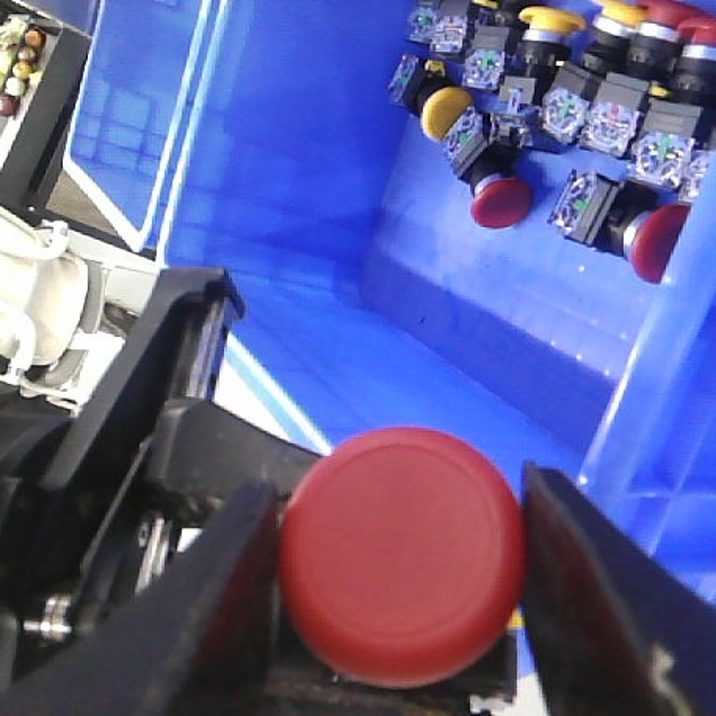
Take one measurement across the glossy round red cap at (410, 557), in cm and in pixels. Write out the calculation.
Physical span ~ 3.3 cm
Edges: (279, 557), (524, 557)
Apparent span = 524 - 279 = 245 px
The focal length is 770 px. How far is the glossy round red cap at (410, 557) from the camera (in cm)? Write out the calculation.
Distance from the camera = focal length * physical span / apparent span = 770 * 3.3 / 245 = 10.4 cm
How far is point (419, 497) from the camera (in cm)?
10.6
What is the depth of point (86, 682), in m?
0.067
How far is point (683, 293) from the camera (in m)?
0.181
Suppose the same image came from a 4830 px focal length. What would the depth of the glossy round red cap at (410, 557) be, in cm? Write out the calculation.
Distance from the camera = focal length * physical span / apparent span = 4830 * 3.3 / 245 = 65.1 cm
